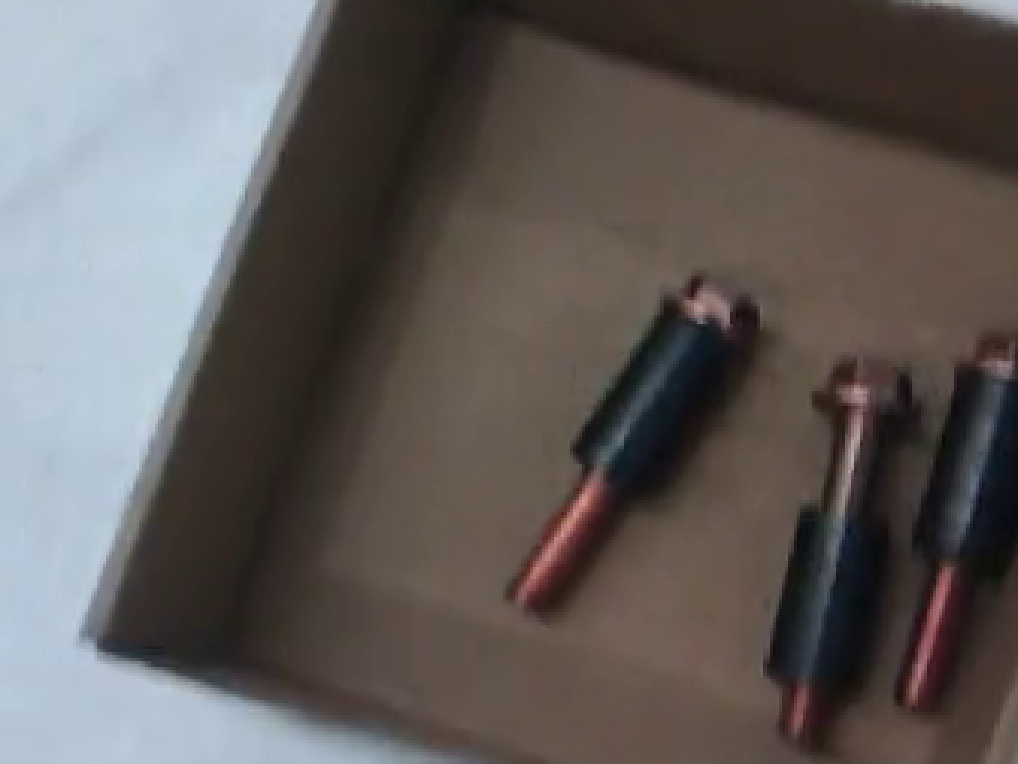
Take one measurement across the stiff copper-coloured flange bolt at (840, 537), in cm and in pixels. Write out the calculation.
Physical span ~ 7.4 cm
Edge pixels: (801, 747), (874, 359)
Span in the image = sqrt((874 - 801)**2 + (747 - 359)**2) = 395 px
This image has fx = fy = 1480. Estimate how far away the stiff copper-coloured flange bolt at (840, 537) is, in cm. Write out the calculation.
Depth = focal length * physical span / span in the image = 1480 * 7.4 / 395 = 27.7 cm
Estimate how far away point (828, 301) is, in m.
0.288
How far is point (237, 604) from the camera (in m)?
0.290
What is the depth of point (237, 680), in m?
0.265
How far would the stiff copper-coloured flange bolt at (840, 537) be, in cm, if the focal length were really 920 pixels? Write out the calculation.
Depth = focal length * physical span / span in the image = 920 * 7.4 / 395 = 17.2 cm
